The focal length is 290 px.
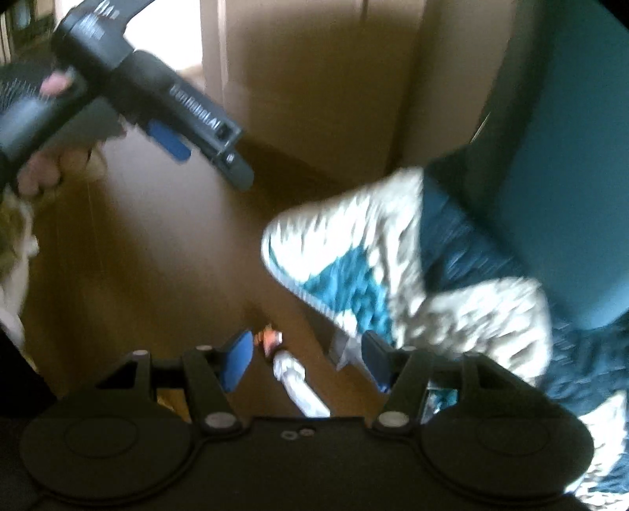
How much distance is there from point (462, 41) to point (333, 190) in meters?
0.550

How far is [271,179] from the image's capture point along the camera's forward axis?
836mm

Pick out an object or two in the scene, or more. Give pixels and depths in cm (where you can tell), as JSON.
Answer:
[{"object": "dark teal seat", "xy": [558, 189], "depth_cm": 12.4}, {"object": "white scrap", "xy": [297, 383]}]

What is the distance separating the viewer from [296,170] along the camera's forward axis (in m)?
0.875

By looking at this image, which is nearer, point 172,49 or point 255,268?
point 255,268

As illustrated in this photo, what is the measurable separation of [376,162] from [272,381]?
580mm

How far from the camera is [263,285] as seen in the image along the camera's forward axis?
0.618m

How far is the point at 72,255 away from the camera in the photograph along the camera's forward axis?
0.615 metres

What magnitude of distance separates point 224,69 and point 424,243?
95.5 cm

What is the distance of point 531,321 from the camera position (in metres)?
0.155

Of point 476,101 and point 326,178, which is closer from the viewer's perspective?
point 476,101

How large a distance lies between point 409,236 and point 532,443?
177mm

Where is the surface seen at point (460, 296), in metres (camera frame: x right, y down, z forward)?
(0.099, 0.022, 0.178)

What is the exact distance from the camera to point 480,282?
0.573 feet

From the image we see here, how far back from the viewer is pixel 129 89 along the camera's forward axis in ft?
0.384

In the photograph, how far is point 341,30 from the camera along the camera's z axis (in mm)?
517

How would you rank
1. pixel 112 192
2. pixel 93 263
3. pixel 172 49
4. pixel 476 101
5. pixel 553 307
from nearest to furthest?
pixel 553 307
pixel 476 101
pixel 93 263
pixel 112 192
pixel 172 49

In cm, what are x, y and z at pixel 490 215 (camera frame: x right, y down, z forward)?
(12.7, -3.5, 18.0)
